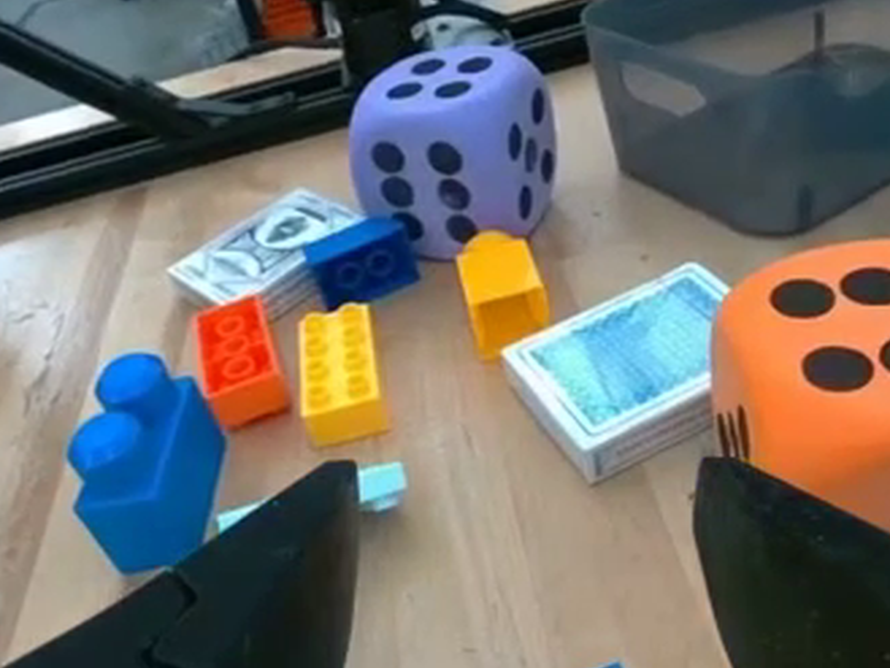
With the purple die as the fixed target, is the blue brick at (361, 260) moved down or up in the image?
Answer: up
Estimate the width of the blue brick at (361, 260): is it above 0.02 meters? (Y/N)
Answer: Y
